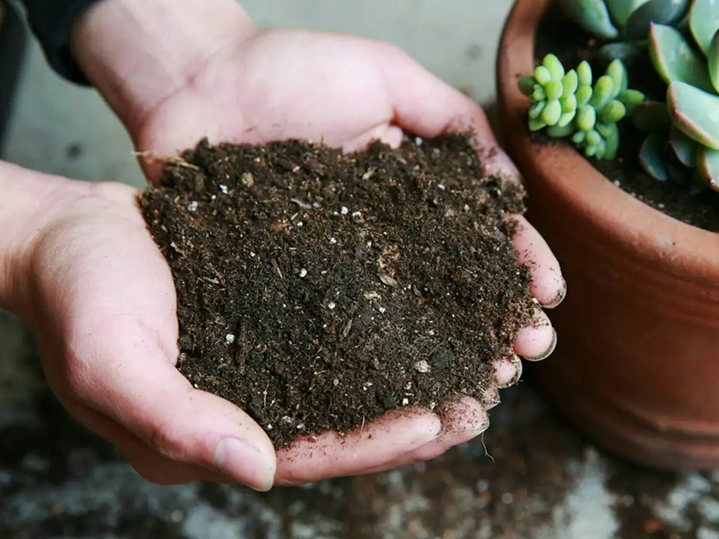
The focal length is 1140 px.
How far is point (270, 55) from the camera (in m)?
0.411
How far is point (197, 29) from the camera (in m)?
0.426
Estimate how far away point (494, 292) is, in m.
0.358
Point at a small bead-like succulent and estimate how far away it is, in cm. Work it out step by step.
Position in the image: (579, 104)
Endpoints: (518, 82), (622, 118)
Apparent size = √((622 - 518)² + (118 - 82)²) = 110 px
True size ≈ 3.6 cm
Distance = focal length × true size / apparent size = 1140 × 3.6 / 110 = 37.3 cm
